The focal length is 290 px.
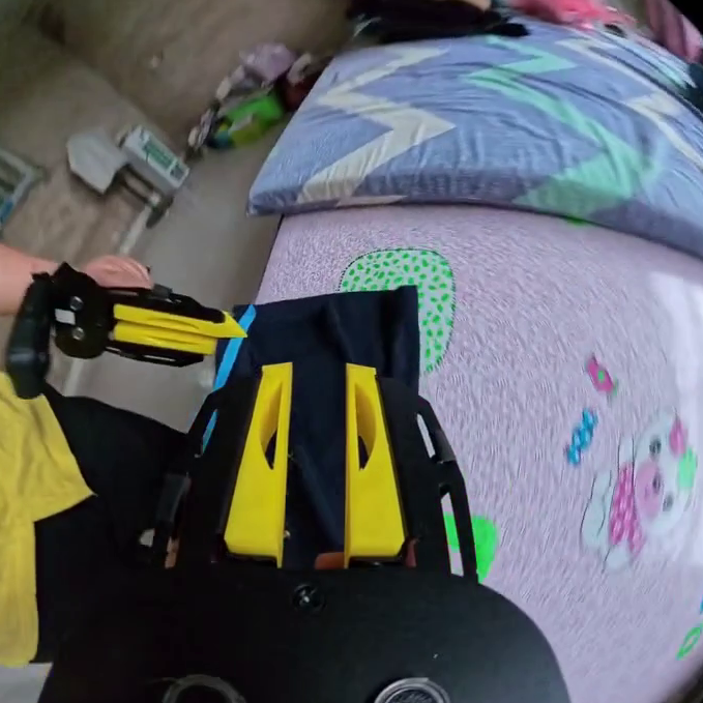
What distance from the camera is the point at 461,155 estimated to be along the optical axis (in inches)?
15.48

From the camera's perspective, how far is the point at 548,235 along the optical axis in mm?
372

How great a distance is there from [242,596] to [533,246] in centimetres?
48.8

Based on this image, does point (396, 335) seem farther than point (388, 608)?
Yes

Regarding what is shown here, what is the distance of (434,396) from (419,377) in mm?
31

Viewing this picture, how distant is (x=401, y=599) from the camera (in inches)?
1.65

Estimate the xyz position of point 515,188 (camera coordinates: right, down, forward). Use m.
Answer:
(0.251, -0.240, 0.366)

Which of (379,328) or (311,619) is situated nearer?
(311,619)

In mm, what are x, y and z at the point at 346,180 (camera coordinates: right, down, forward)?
(-1, -296, 461)

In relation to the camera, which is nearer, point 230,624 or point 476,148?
point 230,624

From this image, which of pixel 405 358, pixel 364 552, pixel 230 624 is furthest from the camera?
pixel 405 358

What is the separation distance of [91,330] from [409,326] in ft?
1.158

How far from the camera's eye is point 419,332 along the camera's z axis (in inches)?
15.62

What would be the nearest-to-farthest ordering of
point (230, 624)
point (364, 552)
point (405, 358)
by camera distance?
1. point (230, 624)
2. point (364, 552)
3. point (405, 358)

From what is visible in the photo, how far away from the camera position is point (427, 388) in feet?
1.210

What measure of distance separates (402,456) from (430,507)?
0.017 metres

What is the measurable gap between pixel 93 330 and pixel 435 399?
362 millimetres

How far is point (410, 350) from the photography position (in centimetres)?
38.2

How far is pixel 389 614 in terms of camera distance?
39 millimetres

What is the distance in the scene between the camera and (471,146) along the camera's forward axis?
0.392m

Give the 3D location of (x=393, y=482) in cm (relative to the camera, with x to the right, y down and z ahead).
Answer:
(1.2, 3.4, 7.2)

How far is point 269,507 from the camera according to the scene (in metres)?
0.062
